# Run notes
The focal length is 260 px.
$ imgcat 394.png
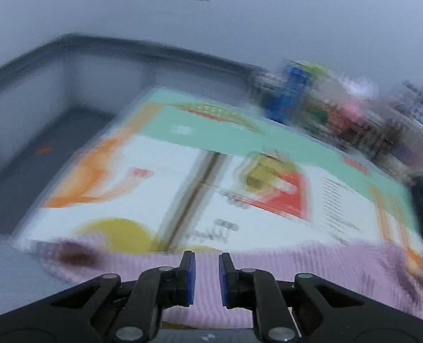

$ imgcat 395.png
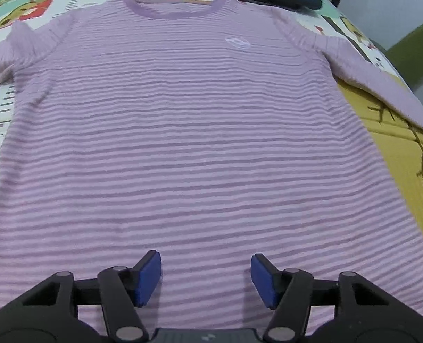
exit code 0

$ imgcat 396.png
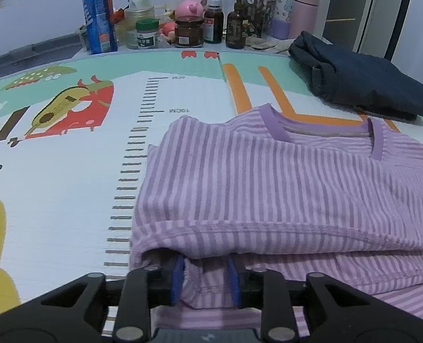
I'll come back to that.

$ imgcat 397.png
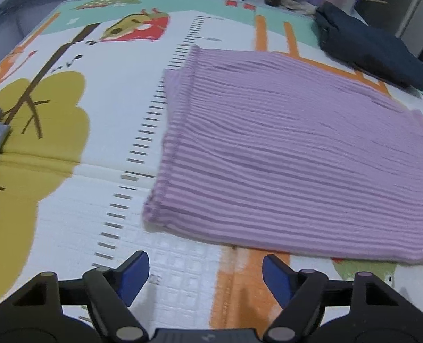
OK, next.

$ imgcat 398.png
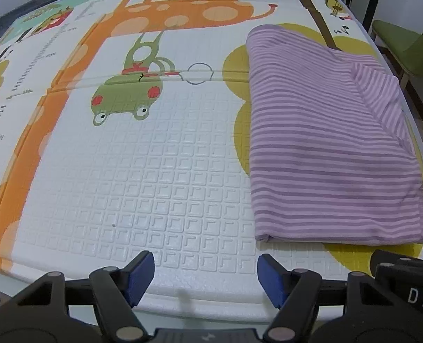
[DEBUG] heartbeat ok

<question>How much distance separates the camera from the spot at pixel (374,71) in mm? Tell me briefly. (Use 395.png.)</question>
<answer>Estimated at 390 millimetres.</answer>
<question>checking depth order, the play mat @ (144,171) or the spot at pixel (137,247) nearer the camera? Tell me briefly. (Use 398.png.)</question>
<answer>The spot at pixel (137,247) is closer to the camera.</answer>
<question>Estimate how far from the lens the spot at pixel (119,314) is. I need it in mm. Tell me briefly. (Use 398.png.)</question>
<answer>Somewhere near 63 millimetres.</answer>
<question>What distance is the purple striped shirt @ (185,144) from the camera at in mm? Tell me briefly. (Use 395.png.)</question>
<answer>Its depth is about 235 millimetres.</answer>
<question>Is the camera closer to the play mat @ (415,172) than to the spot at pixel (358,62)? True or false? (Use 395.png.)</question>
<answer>true</answer>
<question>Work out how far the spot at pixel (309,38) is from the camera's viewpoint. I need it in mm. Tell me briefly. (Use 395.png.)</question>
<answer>384 millimetres.</answer>
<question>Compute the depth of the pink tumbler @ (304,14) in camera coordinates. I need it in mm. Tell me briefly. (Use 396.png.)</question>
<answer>565 millimetres or so.</answer>
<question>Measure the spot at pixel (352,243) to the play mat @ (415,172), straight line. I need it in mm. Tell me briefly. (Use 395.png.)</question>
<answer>The distance is about 200 millimetres.</answer>
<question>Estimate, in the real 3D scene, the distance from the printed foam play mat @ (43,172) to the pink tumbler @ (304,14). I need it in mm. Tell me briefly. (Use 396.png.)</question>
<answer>About 679 millimetres apart.</answer>
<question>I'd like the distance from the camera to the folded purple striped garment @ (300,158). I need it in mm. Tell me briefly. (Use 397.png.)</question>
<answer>The depth is 288 millimetres.</answer>
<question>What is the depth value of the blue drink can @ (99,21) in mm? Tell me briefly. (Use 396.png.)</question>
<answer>Looks like 466 millimetres.</answer>
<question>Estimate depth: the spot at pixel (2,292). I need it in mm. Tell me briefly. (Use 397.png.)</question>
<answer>Maybe 191 millimetres.</answer>
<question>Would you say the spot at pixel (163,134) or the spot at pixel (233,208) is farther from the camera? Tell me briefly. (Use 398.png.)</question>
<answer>The spot at pixel (163,134), by depth.</answer>
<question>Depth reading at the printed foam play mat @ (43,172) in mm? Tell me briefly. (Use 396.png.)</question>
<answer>247 millimetres.</answer>
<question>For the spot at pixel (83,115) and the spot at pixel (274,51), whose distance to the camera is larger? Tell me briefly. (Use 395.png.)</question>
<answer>The spot at pixel (274,51) lies farther out.</answer>
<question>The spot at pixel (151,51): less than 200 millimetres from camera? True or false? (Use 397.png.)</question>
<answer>false</answer>
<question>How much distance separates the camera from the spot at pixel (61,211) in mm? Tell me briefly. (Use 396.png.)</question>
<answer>Approximately 213 millimetres.</answer>
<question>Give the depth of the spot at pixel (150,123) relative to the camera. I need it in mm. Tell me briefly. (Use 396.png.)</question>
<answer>That's 333 millimetres.</answer>
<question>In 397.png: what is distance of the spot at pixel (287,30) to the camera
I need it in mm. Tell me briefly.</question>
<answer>533 millimetres, roughly.</answer>
